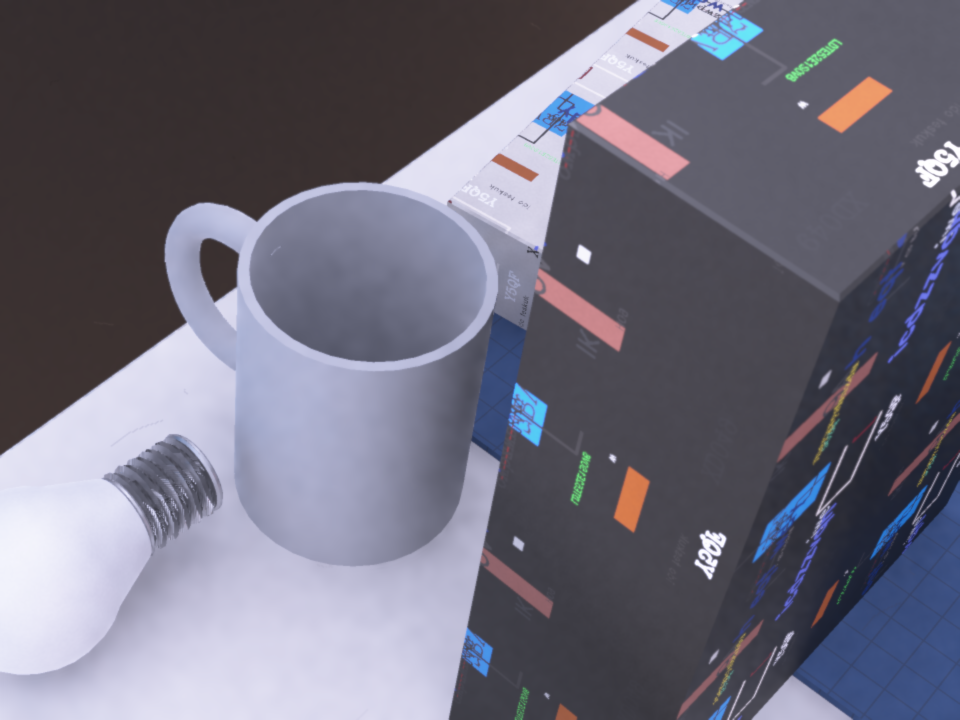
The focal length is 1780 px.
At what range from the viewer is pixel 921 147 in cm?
32.8

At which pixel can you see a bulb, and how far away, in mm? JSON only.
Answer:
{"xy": [90, 549], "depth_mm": 458}

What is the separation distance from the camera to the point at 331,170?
43.90 inches

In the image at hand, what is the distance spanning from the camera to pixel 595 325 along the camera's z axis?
34.8cm

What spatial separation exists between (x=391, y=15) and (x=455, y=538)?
0.603 m

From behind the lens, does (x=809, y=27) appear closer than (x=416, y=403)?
Yes

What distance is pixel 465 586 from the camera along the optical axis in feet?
1.690

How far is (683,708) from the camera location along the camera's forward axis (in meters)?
0.403

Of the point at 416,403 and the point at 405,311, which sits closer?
the point at 416,403

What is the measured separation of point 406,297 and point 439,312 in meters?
0.012

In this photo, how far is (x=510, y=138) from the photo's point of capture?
0.646 m

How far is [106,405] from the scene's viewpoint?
0.544m

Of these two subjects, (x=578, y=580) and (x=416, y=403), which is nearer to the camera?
(x=578, y=580)

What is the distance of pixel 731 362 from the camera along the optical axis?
1.071ft

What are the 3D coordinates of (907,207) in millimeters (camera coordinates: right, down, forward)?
(76, -27, 316)

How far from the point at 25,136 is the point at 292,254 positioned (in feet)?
1.320

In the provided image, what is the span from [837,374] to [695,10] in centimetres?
33.9

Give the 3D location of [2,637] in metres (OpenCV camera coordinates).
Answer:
(-0.121, 0.070, 0.449)
